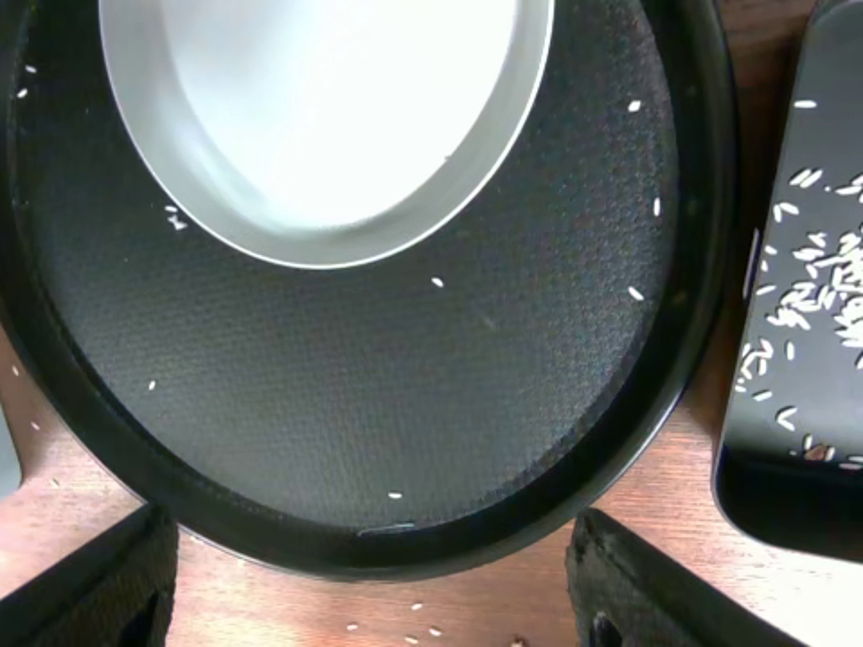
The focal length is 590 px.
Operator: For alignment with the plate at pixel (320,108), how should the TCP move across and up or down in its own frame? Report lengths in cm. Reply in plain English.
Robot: The sideways and vertical offset from the gripper's axis to the plate at pixel (320,108) is 2.2 cm left and 5.1 cm up.
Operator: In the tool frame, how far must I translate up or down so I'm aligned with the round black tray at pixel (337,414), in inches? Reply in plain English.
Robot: The TCP, moving up or down in the tool frame to center on the round black tray at pixel (337,414), needs to go 3.7 in down.
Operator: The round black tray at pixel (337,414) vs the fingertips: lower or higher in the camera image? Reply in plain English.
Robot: The round black tray at pixel (337,414) is higher in the camera image.
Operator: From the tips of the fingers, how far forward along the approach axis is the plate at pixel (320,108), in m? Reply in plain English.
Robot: The gripper's remaining advance to be level with the plate at pixel (320,108) is 0.190 m.
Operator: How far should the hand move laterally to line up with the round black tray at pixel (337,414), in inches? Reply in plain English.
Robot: Measured sideways from the fingers, the position of the round black tray at pixel (337,414) is 0.7 in left.
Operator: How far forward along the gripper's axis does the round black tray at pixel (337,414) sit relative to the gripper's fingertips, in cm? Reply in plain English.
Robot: The axial distance from the jaws to the round black tray at pixel (337,414) is 17.6 cm.
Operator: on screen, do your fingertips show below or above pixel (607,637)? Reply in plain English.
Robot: In the frame, the fingertips are above pixel (607,637).
